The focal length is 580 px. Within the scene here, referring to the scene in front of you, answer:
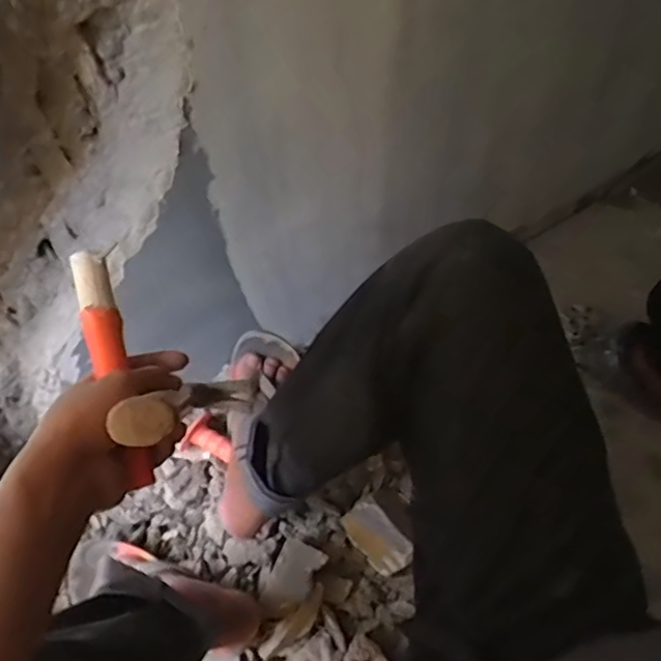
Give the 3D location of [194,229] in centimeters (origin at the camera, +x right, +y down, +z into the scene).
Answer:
(-18.5, -13.7, 78.8)

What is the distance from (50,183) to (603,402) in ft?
2.86

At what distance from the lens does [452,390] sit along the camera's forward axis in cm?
43.4

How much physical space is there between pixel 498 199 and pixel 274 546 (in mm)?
957

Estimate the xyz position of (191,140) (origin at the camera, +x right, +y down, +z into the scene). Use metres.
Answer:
(-0.150, -0.205, 0.626)

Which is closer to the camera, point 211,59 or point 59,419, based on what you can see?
point 59,419

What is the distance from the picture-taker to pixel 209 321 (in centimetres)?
89.8

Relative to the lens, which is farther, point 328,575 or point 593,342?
point 593,342

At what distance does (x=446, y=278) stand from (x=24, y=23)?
41.6 centimetres

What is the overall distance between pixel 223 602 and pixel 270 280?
418 millimetres

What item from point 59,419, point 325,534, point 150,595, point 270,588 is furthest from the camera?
point 325,534

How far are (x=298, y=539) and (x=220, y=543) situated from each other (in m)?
0.11

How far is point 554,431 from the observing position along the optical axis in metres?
0.43

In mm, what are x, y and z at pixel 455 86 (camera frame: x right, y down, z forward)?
(215, -421, 1004)

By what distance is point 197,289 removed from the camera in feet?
2.82

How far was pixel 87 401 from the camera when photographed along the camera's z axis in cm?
34.9

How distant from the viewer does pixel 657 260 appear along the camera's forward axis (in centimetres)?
117.9

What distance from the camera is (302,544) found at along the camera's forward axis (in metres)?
0.78

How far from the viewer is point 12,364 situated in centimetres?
76.9

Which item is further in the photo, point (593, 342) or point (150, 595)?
point (593, 342)

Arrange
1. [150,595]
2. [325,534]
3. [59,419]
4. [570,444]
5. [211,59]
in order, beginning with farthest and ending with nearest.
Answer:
[325,534]
[211,59]
[150,595]
[570,444]
[59,419]

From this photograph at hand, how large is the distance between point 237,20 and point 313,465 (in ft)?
1.46

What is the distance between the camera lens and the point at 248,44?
59.0cm
